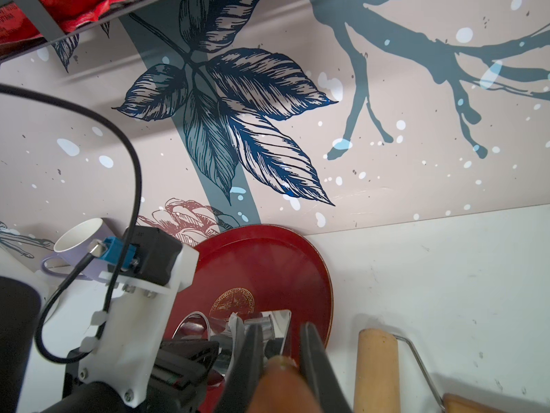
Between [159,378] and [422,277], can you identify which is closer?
[159,378]

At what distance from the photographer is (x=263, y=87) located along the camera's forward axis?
327 millimetres

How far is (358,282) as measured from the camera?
12.97 inches

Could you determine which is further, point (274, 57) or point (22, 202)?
point (22, 202)

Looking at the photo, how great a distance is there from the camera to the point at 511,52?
0.907 feet

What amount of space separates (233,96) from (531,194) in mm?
486

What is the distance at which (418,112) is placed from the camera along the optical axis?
32.5 cm

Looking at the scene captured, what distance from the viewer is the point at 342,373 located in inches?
9.93

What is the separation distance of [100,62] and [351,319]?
46.9cm

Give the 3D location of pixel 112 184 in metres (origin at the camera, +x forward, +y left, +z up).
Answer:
(0.439, 0.302, 0.038)

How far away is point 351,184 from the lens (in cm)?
39.2

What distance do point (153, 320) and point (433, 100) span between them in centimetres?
39.8

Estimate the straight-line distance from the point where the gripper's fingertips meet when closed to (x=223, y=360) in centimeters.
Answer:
18.2

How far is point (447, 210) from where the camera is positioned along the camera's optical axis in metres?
0.385

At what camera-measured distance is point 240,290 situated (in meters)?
0.371

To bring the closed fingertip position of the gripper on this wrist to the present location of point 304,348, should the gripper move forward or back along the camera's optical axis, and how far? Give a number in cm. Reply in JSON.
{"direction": "back", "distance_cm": 2.1}

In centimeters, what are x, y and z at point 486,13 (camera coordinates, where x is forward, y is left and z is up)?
(25.9, -24.7, 21.0)

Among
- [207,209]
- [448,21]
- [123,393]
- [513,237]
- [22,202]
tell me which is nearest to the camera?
[123,393]

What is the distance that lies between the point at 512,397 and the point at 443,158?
27.9 centimetres

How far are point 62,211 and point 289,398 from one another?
0.608 m

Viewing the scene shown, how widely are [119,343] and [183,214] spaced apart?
336 millimetres

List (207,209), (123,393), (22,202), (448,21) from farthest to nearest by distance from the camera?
(22,202) → (207,209) → (448,21) → (123,393)

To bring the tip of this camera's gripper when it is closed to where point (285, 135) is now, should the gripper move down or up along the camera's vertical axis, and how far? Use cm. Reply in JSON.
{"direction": "up", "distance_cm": 15.4}

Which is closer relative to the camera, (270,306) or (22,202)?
(270,306)

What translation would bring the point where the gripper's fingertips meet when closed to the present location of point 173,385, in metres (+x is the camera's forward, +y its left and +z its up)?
(0.048, 0.065, -0.052)

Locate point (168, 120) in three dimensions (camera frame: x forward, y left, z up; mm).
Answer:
(366, 165, 126)

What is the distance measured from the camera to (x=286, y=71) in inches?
12.35
